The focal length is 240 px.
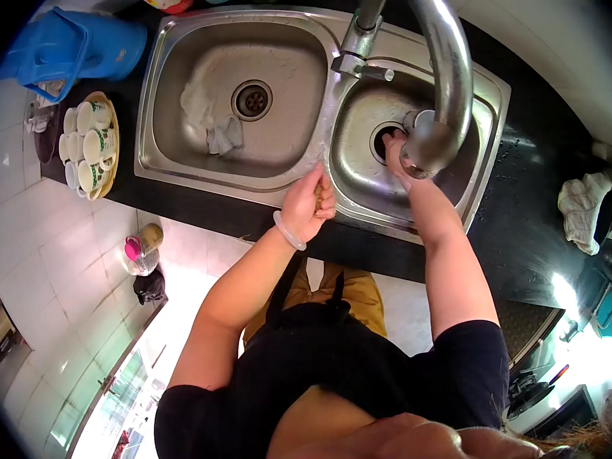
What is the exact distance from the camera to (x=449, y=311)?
0.734ft

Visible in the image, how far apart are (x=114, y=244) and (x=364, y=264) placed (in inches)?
68.42

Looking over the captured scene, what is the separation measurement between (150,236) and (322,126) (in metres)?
1.448

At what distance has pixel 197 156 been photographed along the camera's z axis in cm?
53.8

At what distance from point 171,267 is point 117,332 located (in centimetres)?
86.0

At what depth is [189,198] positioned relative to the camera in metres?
0.458

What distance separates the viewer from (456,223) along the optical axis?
0.953 feet

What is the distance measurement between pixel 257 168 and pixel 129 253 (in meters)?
1.293

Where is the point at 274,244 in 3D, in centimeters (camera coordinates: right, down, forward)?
(-4.5, 2.2, 33.6)

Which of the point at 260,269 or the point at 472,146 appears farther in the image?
the point at 472,146

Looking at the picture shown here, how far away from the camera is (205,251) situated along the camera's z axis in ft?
4.786

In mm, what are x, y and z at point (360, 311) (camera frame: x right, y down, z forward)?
(125, 191, 515)

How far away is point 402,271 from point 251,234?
32.5cm

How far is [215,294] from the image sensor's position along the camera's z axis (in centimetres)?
32.6

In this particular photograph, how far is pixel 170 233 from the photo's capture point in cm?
150.1

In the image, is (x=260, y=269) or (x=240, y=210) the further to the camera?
(x=240, y=210)

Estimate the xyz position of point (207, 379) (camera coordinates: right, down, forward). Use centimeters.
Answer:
(-11.4, 16.8, 20.8)

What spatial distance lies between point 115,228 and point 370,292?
1744 millimetres

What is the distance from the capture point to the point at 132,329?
1534mm

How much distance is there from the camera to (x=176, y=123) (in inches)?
20.02
